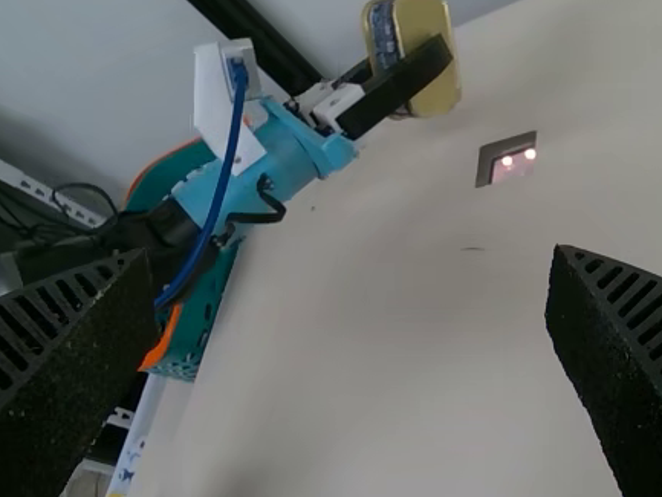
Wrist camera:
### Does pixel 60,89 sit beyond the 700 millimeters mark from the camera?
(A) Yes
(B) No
A

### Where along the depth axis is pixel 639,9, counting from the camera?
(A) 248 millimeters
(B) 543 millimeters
B

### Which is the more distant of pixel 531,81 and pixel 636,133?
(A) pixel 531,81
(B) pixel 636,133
A

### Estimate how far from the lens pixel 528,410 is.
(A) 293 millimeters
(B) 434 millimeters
B

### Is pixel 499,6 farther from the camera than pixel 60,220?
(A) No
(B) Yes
A

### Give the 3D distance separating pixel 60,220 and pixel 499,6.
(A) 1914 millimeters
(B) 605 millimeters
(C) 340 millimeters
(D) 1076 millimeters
D

